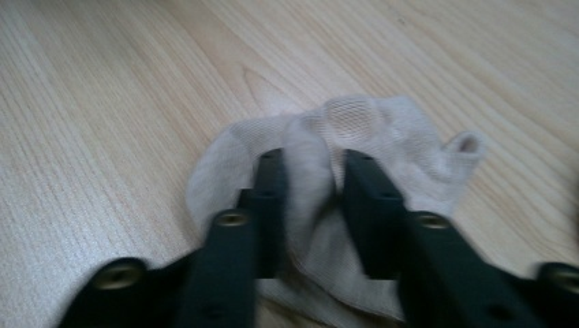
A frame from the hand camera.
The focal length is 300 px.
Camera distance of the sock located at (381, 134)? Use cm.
about 10.6 cm
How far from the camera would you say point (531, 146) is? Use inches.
about 5.9 in
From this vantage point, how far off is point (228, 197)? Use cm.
about 9.8 cm
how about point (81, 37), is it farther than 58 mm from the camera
yes
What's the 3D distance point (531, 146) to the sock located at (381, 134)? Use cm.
about 10.1 cm
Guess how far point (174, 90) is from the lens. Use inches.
about 5.3 in
